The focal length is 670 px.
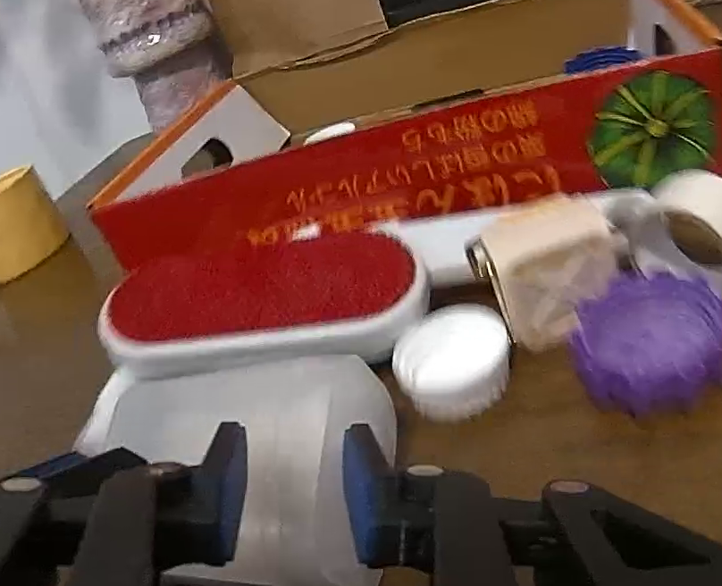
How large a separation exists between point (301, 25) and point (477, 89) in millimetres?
263

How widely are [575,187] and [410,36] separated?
250 mm

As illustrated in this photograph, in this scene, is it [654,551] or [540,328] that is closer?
[654,551]

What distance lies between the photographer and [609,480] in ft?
0.586

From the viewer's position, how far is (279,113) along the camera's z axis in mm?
529

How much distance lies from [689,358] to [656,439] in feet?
0.087

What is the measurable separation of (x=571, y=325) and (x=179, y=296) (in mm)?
148

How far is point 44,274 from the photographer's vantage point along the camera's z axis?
510 millimetres

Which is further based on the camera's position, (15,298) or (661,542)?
(15,298)

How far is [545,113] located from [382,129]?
0.070 meters

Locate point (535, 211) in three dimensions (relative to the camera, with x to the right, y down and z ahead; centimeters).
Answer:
(6.4, -2.9, 23.6)

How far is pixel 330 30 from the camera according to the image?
2.113ft

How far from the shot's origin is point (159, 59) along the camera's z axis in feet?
2.217

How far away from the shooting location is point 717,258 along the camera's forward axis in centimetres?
20.8

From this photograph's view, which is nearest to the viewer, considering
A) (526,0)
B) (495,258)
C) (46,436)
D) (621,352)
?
(621,352)

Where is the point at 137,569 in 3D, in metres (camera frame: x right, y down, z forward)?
(-0.024, 0.031, 0.067)

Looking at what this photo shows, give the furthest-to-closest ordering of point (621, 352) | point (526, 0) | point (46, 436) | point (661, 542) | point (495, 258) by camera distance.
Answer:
point (526, 0) → point (46, 436) → point (495, 258) → point (621, 352) → point (661, 542)

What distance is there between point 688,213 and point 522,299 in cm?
6.5

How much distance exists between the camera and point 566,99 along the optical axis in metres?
0.255

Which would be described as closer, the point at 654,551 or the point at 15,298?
the point at 654,551

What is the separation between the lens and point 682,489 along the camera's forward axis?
166 mm

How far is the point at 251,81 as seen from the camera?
20.41 inches

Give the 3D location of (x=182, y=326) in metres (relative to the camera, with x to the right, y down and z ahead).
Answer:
(-0.065, 0.012, 0.239)
